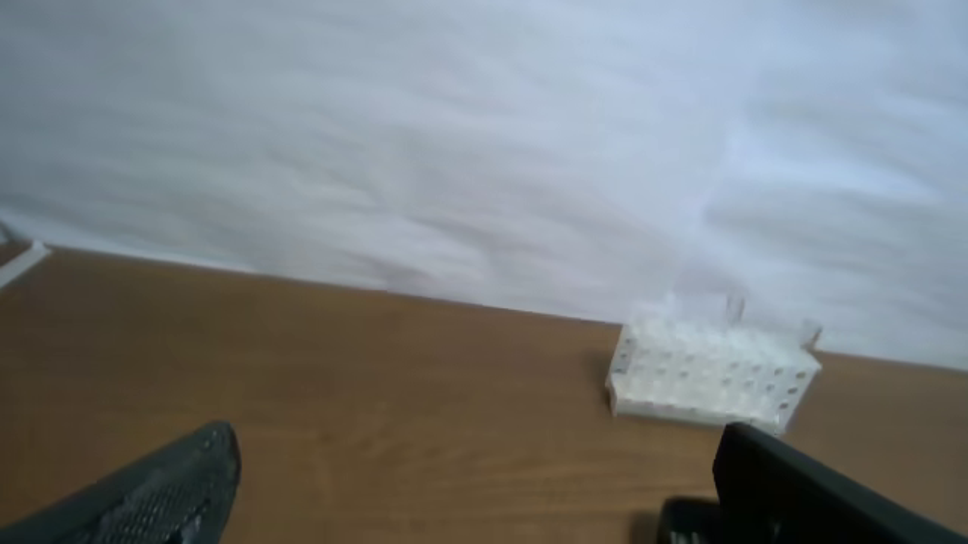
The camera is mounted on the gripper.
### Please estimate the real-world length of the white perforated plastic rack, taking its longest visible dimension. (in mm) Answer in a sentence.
It's 186 millimeters long.

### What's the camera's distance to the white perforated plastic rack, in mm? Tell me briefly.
Roughly 472 millimeters.

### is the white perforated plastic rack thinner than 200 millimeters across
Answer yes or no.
Yes.

